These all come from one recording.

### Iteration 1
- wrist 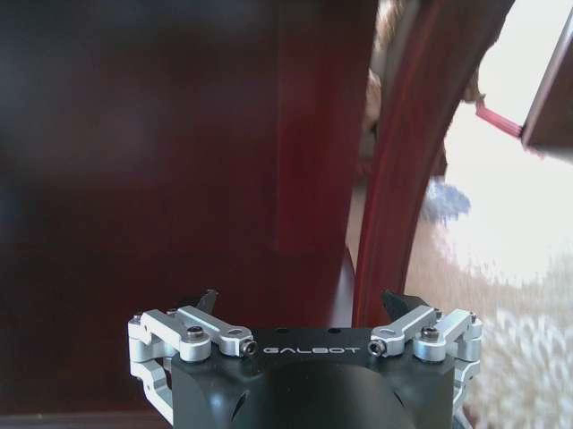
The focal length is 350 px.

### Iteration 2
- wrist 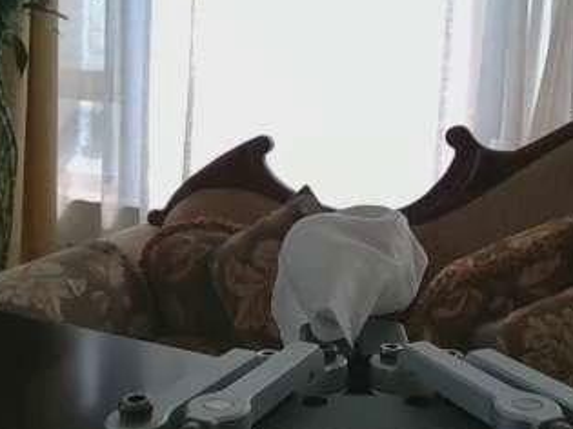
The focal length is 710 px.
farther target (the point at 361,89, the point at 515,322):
point at 361,89
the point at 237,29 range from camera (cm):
262

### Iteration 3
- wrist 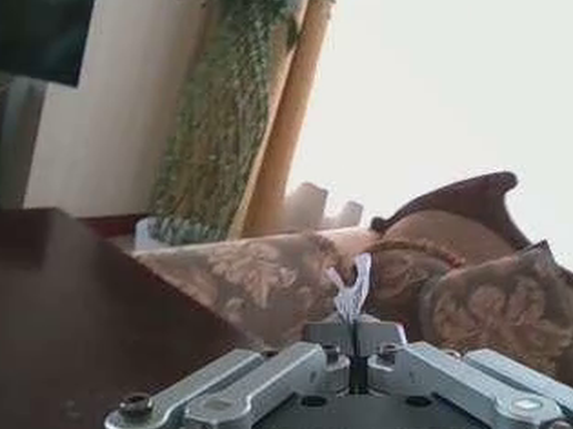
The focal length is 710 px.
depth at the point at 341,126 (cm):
290
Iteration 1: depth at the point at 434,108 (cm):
37
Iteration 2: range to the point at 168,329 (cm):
185
